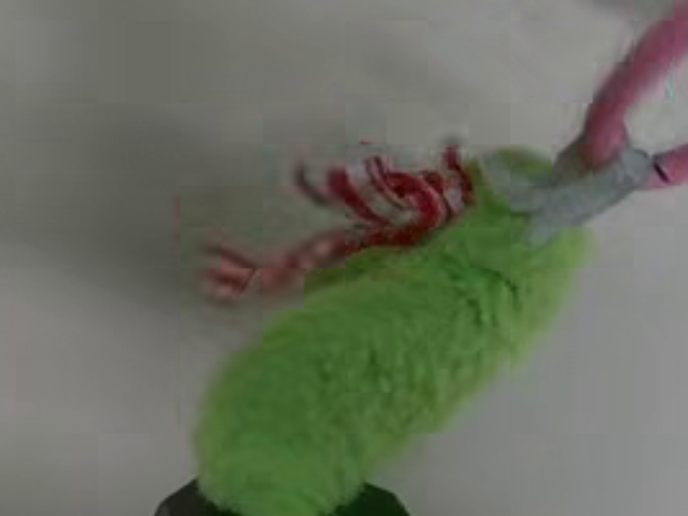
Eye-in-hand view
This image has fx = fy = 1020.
Check whether the distance from the camera to the green plush keychain located at (377, 359) exceeds 40 millimetres. Return a boolean. True
Is the camera more than 40 millimetres away from the spot at (367, 377)? Return a boolean. True
From the green plush keychain located at (377, 359), how far is the spot at (194, 494)? (Unit: mm) 19 millimetres.
depth of the spot at (477, 313)
(Unit: mm) 91 millimetres.
What's the depth of the spot at (194, 494) in this frame? (Unit: mm) 80 millimetres.
How far is the spot at (344, 336) from me, looking through this camera? (Unit: mm) 86 millimetres.
